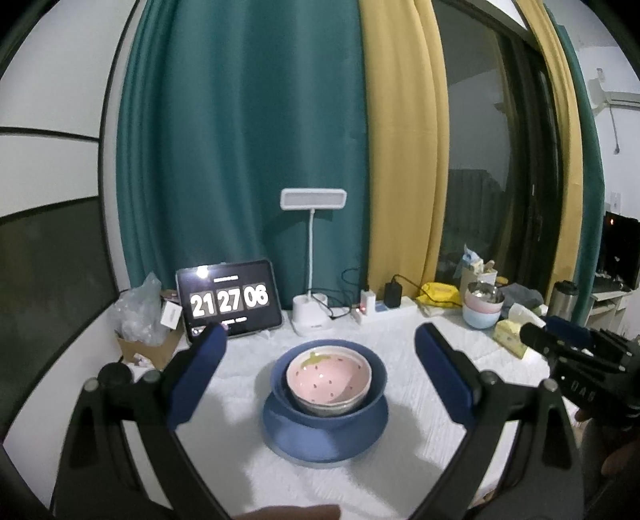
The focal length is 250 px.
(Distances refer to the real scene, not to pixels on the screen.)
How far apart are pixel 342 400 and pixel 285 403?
99 millimetres

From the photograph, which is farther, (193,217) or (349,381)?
(193,217)

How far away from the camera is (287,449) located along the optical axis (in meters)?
0.268

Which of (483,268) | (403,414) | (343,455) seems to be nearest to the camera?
(343,455)

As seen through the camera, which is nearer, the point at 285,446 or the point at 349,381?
the point at 285,446

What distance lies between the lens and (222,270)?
569 millimetres

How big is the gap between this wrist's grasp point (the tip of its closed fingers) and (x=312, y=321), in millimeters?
507

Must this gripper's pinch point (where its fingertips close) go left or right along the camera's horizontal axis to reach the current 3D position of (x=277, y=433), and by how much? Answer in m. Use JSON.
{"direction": "left", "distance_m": 0.060}

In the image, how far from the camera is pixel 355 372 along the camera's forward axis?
1.146ft

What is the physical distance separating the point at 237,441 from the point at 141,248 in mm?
511

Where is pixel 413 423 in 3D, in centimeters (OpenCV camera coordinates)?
(15.7, 27.4, 32.0)

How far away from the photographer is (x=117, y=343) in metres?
0.409

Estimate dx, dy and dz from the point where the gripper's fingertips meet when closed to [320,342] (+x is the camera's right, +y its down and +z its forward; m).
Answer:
(0.004, 0.106, 0.265)

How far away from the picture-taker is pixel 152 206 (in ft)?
1.790

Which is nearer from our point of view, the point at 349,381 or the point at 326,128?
the point at 349,381

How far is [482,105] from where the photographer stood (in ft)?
3.180

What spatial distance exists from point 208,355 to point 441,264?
1.084 metres

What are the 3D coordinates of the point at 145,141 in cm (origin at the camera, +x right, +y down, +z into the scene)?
(-45.1, -30.5, 46.8)

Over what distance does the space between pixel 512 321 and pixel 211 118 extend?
90.7cm

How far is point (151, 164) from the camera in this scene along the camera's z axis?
0.502 meters

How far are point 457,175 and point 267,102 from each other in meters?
1.090

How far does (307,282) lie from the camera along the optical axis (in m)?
0.657

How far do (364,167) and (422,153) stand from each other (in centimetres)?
16.2

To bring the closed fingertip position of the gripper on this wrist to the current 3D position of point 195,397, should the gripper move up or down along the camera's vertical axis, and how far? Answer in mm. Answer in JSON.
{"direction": "down", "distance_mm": 19}

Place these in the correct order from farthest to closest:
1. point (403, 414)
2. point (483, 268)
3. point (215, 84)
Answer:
point (483, 268) > point (215, 84) > point (403, 414)

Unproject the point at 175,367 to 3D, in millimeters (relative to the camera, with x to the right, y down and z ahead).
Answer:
(-53, 40, 73)

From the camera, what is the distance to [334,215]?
63.4cm
